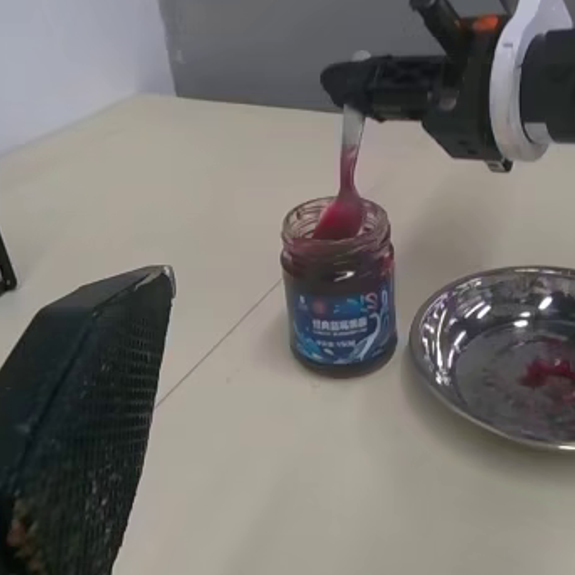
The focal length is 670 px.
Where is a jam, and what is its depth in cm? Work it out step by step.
Pixel: (337, 285)
Edge pixels: (285, 289), (392, 285)
Apparent span = √((392 − 285)² + (289 − 285)²) = 107 px
Physical span ≈ 5.3 cm
Depth = focal length × physical span ÷ apparent span = 670 × 5.3 ÷ 107 = 33.2 cm
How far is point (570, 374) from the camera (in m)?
0.328
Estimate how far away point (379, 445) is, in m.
0.308
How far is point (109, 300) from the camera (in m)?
0.080
